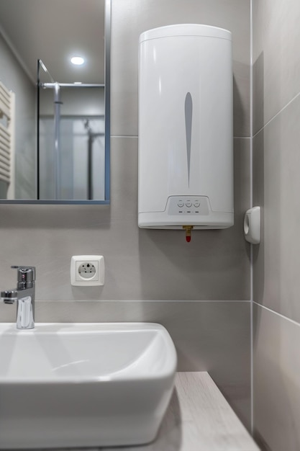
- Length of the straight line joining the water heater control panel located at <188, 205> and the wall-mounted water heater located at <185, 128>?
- Roughly 0.18m
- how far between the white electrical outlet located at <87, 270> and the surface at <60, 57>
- Roughly 0.56m
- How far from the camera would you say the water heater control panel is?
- Roughly 1.36m
